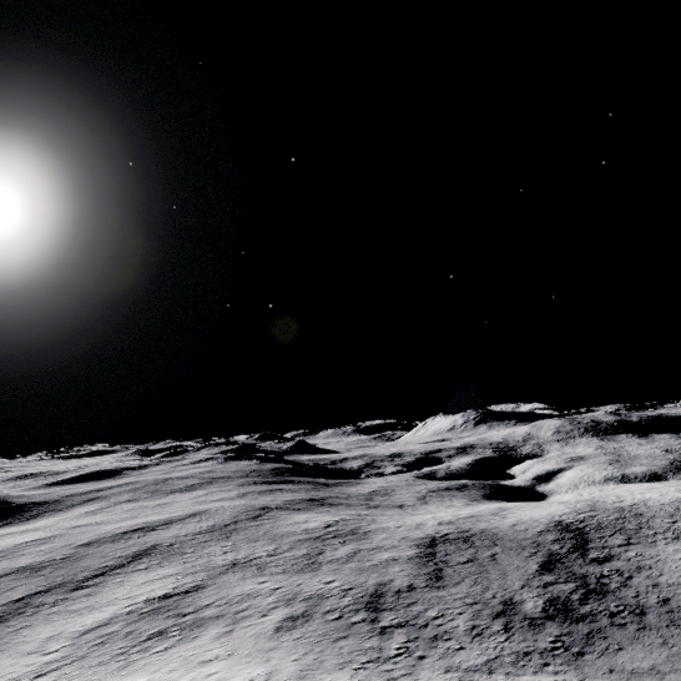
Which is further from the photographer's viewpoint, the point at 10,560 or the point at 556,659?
the point at 10,560

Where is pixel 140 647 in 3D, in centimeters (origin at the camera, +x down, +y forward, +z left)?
(2572, 3246, 1640)

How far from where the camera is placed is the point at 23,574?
5843 centimetres

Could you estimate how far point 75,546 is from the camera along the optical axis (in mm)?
69278

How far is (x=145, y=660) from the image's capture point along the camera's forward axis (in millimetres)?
30039

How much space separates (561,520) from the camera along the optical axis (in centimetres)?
5401

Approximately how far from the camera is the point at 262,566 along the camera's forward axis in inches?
1893

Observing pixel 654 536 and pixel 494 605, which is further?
pixel 654 536

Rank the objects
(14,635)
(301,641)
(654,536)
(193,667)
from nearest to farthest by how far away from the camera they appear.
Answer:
(193,667), (301,641), (14,635), (654,536)

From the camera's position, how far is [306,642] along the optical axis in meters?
28.9

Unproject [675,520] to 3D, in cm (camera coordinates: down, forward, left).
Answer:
(2440, 4906, -4469)

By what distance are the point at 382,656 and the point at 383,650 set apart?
907mm

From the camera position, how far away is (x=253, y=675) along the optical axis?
24.9 metres

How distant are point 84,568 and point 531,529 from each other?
63.6 meters

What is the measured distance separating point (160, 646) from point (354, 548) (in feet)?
82.9

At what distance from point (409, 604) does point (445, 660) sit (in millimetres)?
9008

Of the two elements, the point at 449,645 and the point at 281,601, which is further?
the point at 281,601

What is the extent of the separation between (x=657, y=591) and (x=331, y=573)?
31518 mm

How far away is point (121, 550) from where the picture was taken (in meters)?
63.5

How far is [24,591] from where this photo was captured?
51534mm

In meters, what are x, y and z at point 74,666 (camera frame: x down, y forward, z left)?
(26.24, 31.45, 21.03)

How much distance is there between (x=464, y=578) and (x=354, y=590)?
11339mm

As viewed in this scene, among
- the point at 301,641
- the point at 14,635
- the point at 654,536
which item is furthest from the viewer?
the point at 654,536
